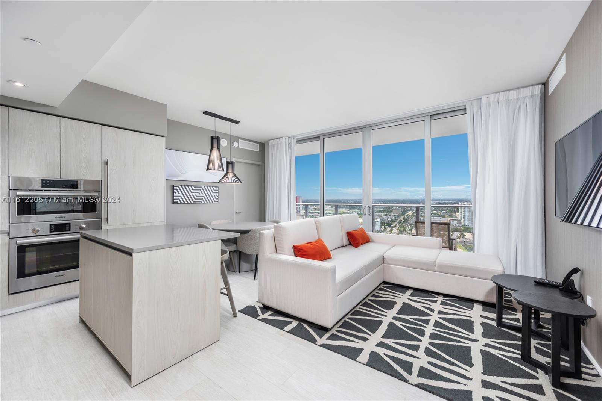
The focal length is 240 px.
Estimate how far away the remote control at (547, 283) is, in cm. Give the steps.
Edge pixels: (533, 280), (562, 285)
Actual span across the line of sight ≈ 24.9 cm
Apparent span = √((562 - 533)² + (285 - 280)²) = 29 px
Depth = focal length × actual span / apparent span = 240 × 24.9 / 29 = 206.1 cm
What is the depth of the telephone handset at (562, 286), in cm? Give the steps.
Edge pixels: (533, 280), (575, 286)
Actual span across the line of sight ≈ 34.2 cm
Apparent span = √((575 - 533)² + (286 - 280)²) = 42 px
Depth = focal length × actual span / apparent span = 240 × 34.2 / 42 = 195.4 cm
